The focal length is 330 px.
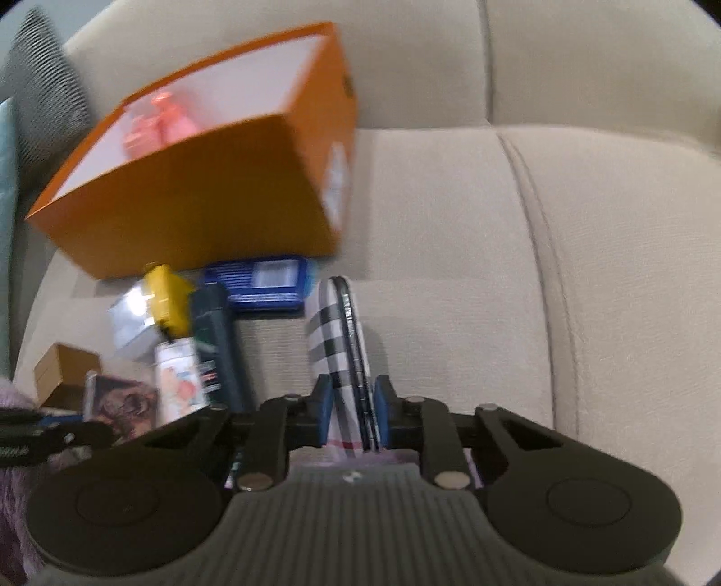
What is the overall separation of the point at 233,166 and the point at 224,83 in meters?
0.220

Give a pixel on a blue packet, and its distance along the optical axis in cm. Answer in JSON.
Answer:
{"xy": [266, 282], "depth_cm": 23.6}

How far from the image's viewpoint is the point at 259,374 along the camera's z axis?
0.726 feet

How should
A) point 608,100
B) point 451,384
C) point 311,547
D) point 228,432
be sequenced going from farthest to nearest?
point 608,100 → point 451,384 → point 228,432 → point 311,547

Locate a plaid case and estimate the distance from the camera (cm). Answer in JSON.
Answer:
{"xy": [336, 347], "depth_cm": 13.3}

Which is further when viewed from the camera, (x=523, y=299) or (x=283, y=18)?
(x=283, y=18)

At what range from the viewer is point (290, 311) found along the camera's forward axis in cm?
23.6

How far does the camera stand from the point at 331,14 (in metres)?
0.242

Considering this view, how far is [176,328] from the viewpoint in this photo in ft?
0.707

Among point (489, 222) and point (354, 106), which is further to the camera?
point (354, 106)

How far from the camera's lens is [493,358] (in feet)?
0.630

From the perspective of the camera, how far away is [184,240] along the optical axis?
9.17 inches

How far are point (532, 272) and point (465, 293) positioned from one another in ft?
0.169

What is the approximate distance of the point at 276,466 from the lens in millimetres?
60

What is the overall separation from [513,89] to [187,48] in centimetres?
36.3

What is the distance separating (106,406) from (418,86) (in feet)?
1.286

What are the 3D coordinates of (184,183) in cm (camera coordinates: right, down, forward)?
(-10.4, -7.2, 17.9)

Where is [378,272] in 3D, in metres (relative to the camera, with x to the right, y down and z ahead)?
(0.017, -0.020, 0.235)

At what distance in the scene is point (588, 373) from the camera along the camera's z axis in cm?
17.0
